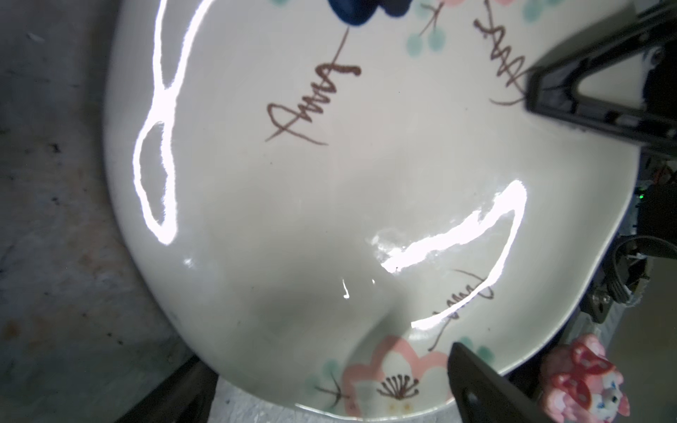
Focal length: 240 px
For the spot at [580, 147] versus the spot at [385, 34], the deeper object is the spot at [580, 147].
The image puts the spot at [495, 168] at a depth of 10.6 centimetres.
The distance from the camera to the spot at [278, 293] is 8.9 centimetres.
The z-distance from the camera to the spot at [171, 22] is 6.4 centimetres.
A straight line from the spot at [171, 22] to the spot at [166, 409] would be 9.7 centimetres long.
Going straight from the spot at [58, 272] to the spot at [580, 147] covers 21.4 centimetres.
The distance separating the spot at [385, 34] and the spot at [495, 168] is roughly 7.1 centimetres.
